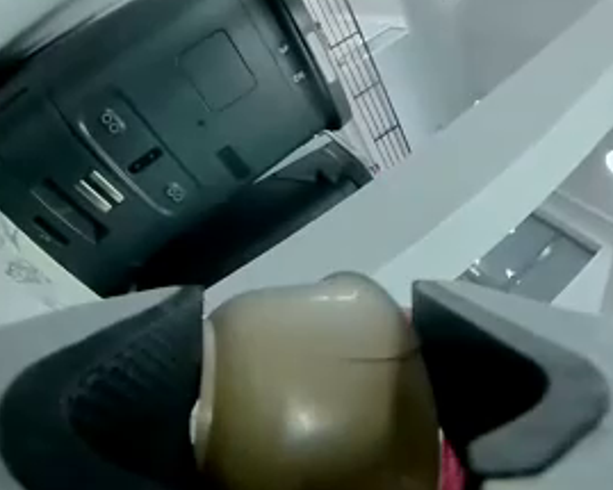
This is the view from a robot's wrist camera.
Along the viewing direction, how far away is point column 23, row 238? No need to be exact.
14 inches
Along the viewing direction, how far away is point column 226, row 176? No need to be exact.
33 inches
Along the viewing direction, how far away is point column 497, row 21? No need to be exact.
147 inches
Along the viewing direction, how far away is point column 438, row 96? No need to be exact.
209 inches
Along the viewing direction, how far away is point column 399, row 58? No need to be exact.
203 inches
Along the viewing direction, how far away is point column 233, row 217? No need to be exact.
48 inches
